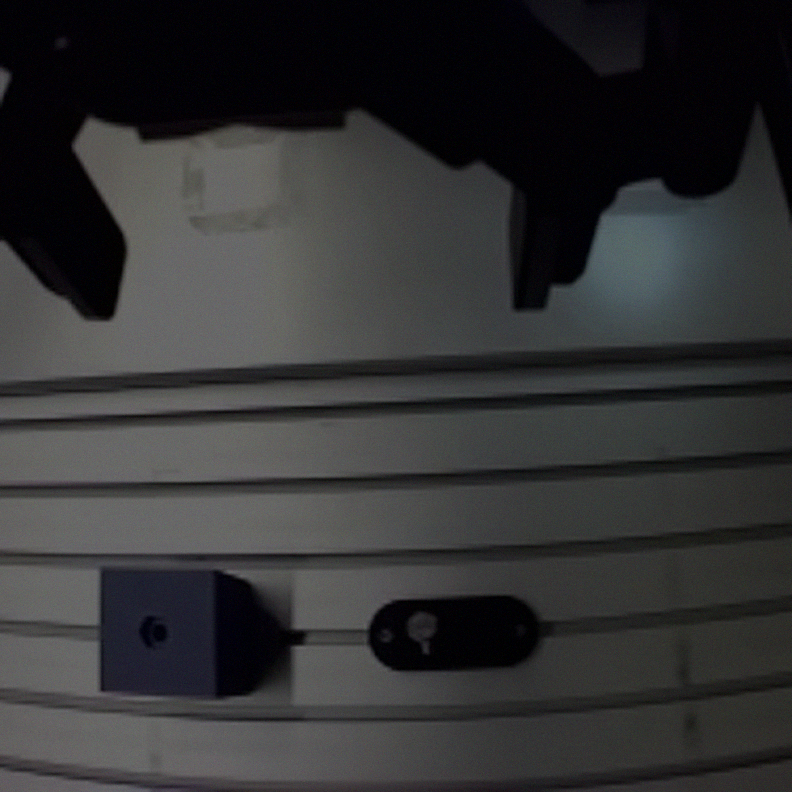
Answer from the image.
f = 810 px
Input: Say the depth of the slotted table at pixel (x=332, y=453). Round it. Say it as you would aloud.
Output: fifty-three centimetres
